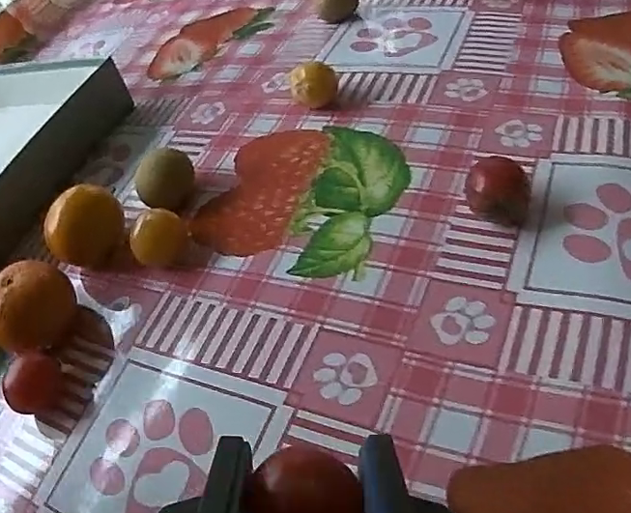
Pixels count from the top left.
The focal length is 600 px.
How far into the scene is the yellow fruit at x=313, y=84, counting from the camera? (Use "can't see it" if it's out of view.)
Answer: About 267 mm
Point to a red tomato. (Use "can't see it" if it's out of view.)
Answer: x=302, y=498
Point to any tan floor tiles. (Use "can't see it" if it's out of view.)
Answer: can't see it
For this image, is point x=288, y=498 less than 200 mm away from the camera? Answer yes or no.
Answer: Yes
